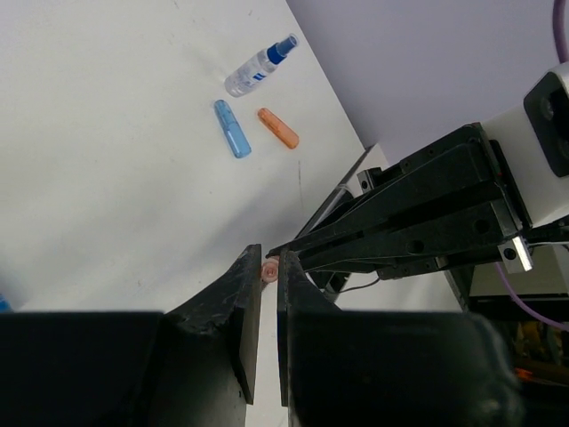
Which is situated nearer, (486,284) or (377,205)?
(377,205)

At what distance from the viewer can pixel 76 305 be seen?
322 millimetres

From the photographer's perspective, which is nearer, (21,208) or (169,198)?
(21,208)

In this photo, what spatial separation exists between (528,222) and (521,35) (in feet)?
1.814

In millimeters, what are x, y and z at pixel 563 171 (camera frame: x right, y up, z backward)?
(122, 20, -151)

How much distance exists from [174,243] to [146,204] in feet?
0.179

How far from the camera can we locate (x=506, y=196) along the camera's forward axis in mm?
167

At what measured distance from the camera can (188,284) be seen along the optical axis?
40.6cm

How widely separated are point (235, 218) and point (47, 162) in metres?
0.221

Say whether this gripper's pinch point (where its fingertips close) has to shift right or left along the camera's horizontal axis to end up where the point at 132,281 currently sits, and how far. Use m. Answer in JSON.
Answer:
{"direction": "left", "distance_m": 0.152}

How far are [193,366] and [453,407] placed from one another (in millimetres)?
34

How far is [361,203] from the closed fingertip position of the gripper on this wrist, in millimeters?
99

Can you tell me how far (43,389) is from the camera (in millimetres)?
30

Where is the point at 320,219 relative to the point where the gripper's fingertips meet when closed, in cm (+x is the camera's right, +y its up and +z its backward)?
(6.8, 1.2, -45.1)

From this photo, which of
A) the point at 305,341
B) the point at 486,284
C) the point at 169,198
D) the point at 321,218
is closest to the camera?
the point at 305,341

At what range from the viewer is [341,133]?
70.8 centimetres

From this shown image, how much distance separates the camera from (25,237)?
1.002ft

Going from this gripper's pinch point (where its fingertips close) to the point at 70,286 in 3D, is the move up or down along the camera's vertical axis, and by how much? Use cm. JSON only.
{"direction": "down", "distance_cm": 4.8}

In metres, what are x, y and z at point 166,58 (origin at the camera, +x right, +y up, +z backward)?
(-0.153, 0.205, -0.449)

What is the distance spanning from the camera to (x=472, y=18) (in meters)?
0.576

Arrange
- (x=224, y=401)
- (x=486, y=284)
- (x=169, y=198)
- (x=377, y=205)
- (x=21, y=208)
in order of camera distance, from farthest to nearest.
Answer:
(x=486, y=284), (x=169, y=198), (x=21, y=208), (x=377, y=205), (x=224, y=401)

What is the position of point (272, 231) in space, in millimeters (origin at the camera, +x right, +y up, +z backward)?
(-18, -22, -518)

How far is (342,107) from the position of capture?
0.733 m

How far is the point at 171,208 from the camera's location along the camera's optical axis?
41.0cm

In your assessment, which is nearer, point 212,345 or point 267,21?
point 212,345

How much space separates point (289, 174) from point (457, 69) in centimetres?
37.0

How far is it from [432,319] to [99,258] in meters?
0.370
